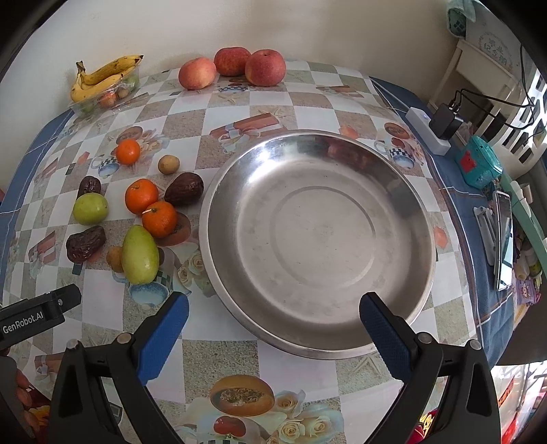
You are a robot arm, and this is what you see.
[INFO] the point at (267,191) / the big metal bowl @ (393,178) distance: 15.6 centimetres
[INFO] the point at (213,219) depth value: 18.0 centimetres
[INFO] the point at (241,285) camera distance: 17.5 centimetres
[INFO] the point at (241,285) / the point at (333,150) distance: 19.1 centimetres
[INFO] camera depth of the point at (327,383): 14.8 centimetres
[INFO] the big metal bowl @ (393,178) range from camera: 22.0 centimetres
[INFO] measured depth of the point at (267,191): 22.8 centimetres
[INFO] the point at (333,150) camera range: 23.9 centimetres
